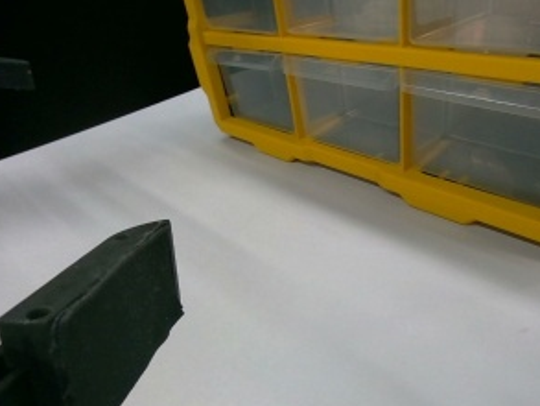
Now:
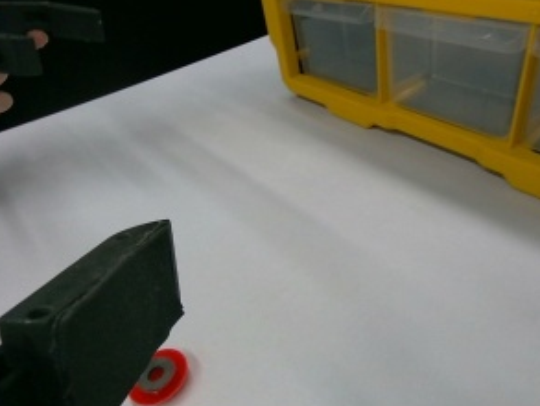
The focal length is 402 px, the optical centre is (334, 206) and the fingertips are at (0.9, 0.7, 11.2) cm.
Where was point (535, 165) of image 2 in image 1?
[423, 184]
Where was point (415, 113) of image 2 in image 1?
[327, 146]
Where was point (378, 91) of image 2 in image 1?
[295, 128]
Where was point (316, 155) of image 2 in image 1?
[240, 188]
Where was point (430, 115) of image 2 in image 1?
[339, 147]
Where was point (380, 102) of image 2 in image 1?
[298, 138]
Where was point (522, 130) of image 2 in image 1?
[410, 154]
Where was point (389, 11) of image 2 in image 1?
[295, 60]
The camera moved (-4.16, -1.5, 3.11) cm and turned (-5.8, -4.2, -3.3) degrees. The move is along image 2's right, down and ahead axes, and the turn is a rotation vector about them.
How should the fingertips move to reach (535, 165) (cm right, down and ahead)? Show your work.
Same point in image 1: (423, 184)
Lens distortion: small
Corrected for the turn = (423, 184) rotated by (5.8, 4.2, 3.3) degrees = (458, 148)
Parallax in x = 458 - 535 = -77 px
Pixels from centre = 458 - 334 = 124 px
Depth = (focal length * move right - pixels from centre * move ahead) / parallax = (402 * (-4.16) - 124 * 3.11) / (-77) = (-1672.32 - 385.64) / (-77) = -2057.96 / (-77) = 26.7 cm
Right of the camera = (x - centre x) * depth / focal length = (535 - 334) * 26.7 / 402 = 13.3 cm
Down from the camera = (y - centre y) * depth / focal length = (165 - 206) * 26.7 / 402 = -2.7 cm
Offset = (right, down, depth) - fingertips = (13.3, -2.7, 26.7) - (0.9, 0.7, 11.2) = (12.4, -3.4, 15.5) cm
Between the fingers? no
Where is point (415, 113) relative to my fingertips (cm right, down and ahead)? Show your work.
Same point in image 1: (327, 146)
Lens distortion: small
Corrected for the turn = (327, 146) rotated by (5.8, 4.2, 3.3) degrees = (361, 104)
Parallax in x = 361 - 415 = -54 px
Pixels from centre = 361 - 334 = 27 px
Depth = (focal length * move right - pixels from centre * move ahead) / parallax = (402 * (-4.16) - 27 * 3.11) / (-54) = (-1672.32 - 83.97) / (-54) = -1756.29 / (-54) = 32.5 cm
Right of the camera = (x - centre x) * depth / focal length = (415 - 334) * 32.5 / 402 = 6.5 cm
Down from the camera = (y - centre y) * depth / focal length = (113 - 206) * 32.5 / 402 = -7.5 cm
Offset = (right, down, depth) - fingertips = (6.5, -7.5, 32.5) - (0.9, 0.7, 11.2) = (5.6, -8.2, 21.3) cm
Between the fingers? no
